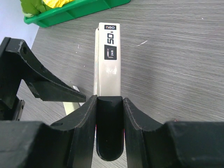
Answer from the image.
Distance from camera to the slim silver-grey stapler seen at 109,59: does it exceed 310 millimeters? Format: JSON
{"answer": false}

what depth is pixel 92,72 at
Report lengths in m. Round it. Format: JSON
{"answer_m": 0.34}

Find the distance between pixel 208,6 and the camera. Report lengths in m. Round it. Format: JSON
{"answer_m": 0.24}

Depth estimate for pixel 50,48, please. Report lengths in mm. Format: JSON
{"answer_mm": 450}

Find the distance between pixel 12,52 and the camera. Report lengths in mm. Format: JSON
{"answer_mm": 132}

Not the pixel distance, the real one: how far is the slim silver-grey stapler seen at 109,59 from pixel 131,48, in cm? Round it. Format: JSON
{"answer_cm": 17}

